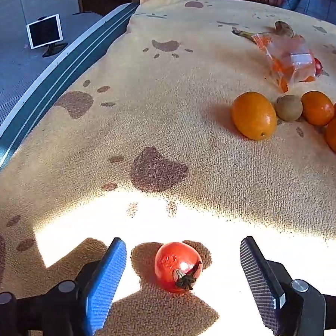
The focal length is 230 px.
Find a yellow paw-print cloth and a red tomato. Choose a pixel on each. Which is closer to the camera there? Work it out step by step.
Yellow paw-print cloth: pixel (170, 122), depth ~ 20.2 cm
Red tomato: pixel (174, 264), depth ~ 11.1 cm
Comparison: 11.1 < 20.2
Closer: red tomato
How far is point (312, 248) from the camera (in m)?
0.141
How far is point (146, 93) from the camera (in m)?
0.230
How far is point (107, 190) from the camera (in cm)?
16.1
